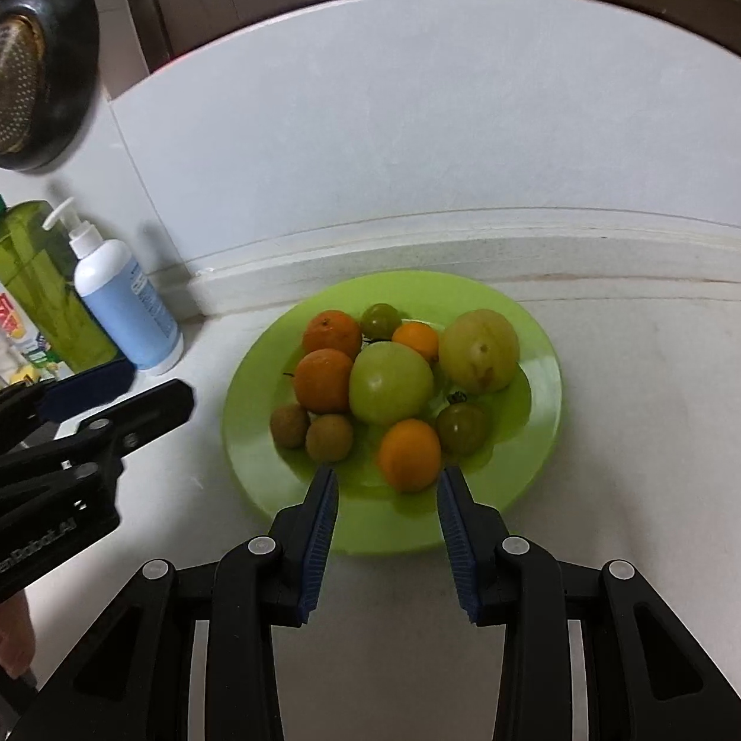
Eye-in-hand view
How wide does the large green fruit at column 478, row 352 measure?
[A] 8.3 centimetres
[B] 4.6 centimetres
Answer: B
